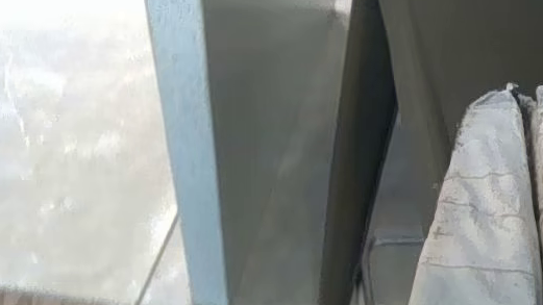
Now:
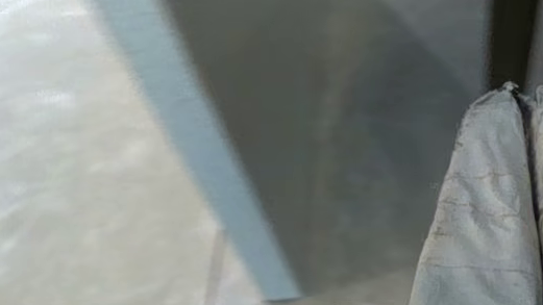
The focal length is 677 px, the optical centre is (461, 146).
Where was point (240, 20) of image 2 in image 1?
[247, 52]
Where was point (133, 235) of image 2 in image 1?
[86, 217]
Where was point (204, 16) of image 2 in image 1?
[223, 42]
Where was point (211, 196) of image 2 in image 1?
[179, 193]
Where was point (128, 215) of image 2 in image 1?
[86, 198]
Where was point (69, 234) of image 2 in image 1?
[26, 202]
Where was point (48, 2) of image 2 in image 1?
out of view
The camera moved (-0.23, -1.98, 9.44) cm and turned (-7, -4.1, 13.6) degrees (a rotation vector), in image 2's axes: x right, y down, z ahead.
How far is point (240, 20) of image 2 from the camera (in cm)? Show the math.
Match in image 1: (247, 52)
Lens distortion: small
With the camera's turn undone = (247, 52) rotated by (7, 4.1, -13.6) degrees = (269, 17)
Parallax in x = 269 − 240 = 29 px
Pixels from centre = 269 − 461 = -192 px
Depth = (focal length × move right − pixels from centre × move ahead) / parallax = (677 × (-0.23) − (-192) × 9.44) / 29 = (-155.71 − (-1812.48)) / 29 = 1656.77 / 29 = 57.1 cm
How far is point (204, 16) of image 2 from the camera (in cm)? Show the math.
Match in image 1: (223, 42)
Lens distortion: small
With the camera's turn undone = (223, 42) rotated by (7, 4.1, -13.6) degrees = (244, 13)
Parallax in x = 244 − 204 = 40 px
Pixels from centre = 244 − 461 = -217 px
Depth = (focal length × move right − pixels from centre × move ahead) / parallax = (677 × (-0.23) − (-217) × 9.44) / 40 = (-155.71 − (-2048.48)) / 40 = 1892.77 / 40 = 47.3 cm
